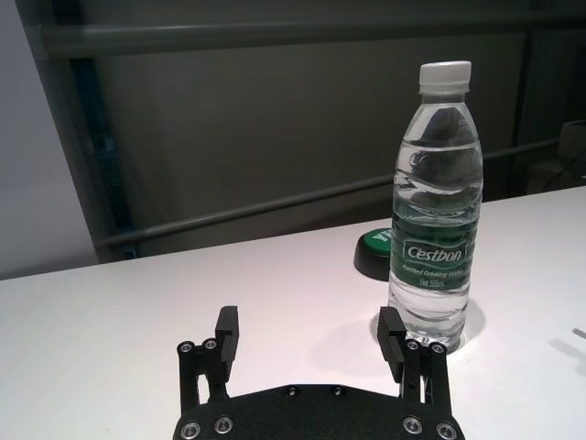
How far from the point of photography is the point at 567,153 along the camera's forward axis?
38.89 inches

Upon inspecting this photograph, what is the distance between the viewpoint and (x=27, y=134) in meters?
0.499

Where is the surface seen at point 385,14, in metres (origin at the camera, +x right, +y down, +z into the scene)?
(0.237, -0.507, 0.880)

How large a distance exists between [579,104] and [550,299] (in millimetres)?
1148

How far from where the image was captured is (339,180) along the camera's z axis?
105.7 centimetres

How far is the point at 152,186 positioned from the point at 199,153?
13.7cm

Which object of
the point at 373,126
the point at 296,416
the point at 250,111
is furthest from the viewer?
the point at 373,126

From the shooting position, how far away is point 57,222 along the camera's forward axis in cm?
54.8

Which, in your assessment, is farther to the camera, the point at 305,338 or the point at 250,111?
the point at 250,111

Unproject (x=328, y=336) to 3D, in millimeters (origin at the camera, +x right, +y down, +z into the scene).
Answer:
(36, 111, 340)

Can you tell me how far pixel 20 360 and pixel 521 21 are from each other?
133.8 cm

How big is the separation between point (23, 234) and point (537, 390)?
649 millimetres

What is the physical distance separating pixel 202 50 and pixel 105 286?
1.409 ft

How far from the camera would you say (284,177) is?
0.985 meters

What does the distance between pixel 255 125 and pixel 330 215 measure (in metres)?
0.359

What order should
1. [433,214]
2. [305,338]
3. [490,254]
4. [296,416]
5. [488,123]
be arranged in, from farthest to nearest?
[488,123], [490,254], [305,338], [433,214], [296,416]

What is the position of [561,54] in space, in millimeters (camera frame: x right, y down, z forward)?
(935, -567, 1224)

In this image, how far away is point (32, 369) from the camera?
32.9 cm

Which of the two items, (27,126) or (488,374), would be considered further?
(27,126)

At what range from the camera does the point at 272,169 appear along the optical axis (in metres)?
0.964

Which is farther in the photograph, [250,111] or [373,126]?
[373,126]

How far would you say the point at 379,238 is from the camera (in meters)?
0.440

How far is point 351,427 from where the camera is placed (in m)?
0.095
